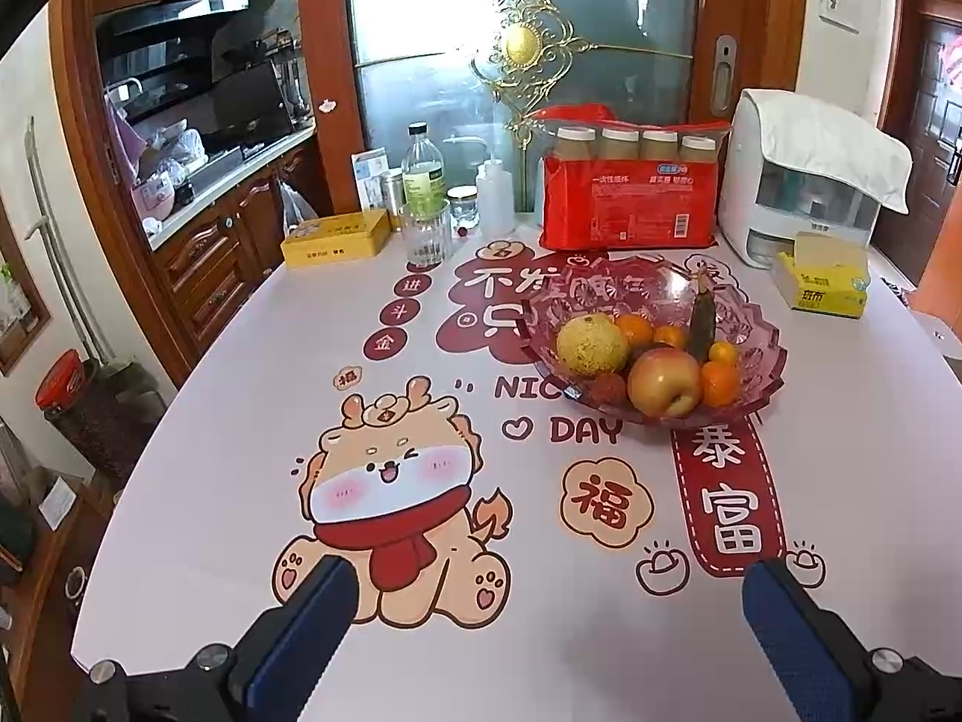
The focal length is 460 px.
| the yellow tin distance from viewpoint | 67 centimetres |
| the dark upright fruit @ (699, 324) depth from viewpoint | 47 centimetres |
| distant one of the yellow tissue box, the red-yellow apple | the yellow tissue box |
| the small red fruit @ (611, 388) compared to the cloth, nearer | the small red fruit |
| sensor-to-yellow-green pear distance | 40 centimetres |
